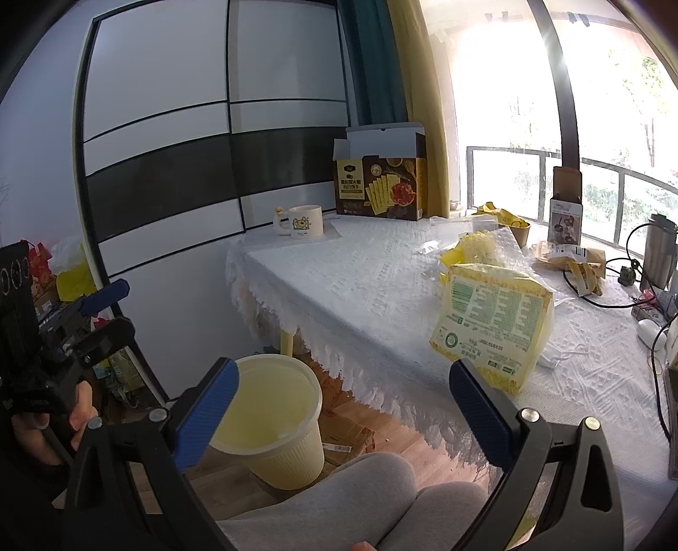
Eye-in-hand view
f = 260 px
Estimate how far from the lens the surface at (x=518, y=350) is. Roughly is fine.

19 centimetres

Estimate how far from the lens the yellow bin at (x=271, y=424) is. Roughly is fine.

49 centimetres

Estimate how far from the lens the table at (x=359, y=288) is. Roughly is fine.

43 centimetres

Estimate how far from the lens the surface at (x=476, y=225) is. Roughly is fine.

49 centimetres

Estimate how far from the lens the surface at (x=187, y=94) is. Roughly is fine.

59 centimetres

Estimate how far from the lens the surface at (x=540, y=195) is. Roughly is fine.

170 centimetres

